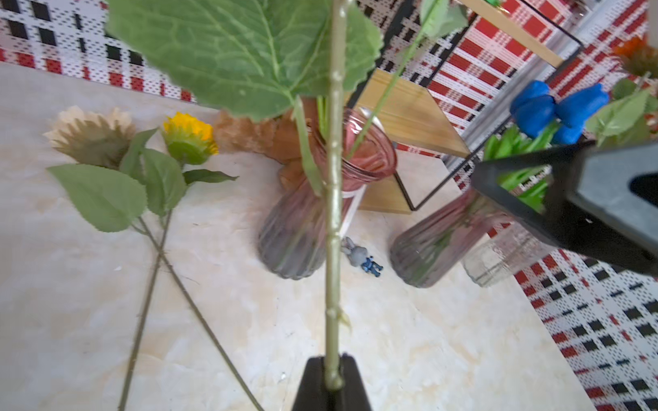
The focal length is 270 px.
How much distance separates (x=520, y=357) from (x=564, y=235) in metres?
0.47

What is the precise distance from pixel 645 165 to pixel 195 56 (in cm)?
14.1

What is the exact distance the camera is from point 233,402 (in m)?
0.28

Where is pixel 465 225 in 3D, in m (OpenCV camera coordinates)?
(0.203, 0.028, 0.408)

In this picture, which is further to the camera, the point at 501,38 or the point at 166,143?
the point at 501,38

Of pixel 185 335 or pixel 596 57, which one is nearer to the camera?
pixel 185 335

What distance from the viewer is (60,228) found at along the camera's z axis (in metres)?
0.31

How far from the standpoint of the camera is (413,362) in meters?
0.40

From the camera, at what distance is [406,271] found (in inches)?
18.92

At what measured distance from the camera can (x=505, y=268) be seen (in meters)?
0.54

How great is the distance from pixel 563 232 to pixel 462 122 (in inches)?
29.42

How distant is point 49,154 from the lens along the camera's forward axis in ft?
1.15

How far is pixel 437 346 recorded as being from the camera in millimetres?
442

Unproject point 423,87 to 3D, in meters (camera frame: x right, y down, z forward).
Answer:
(0.207, -0.241, 0.612)

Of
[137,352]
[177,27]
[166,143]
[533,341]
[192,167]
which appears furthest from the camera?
[533,341]

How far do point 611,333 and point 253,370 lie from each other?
73.8 cm

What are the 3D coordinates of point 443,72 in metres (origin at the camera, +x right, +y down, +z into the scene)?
(0.278, -0.302, 0.681)

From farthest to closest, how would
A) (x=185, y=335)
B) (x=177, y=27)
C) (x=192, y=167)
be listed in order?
(x=192, y=167) → (x=185, y=335) → (x=177, y=27)

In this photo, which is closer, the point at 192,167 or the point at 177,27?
the point at 177,27

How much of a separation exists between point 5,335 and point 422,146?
20.97 inches

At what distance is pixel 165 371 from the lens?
0.895 ft

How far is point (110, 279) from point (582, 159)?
398 mm

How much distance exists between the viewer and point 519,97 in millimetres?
358
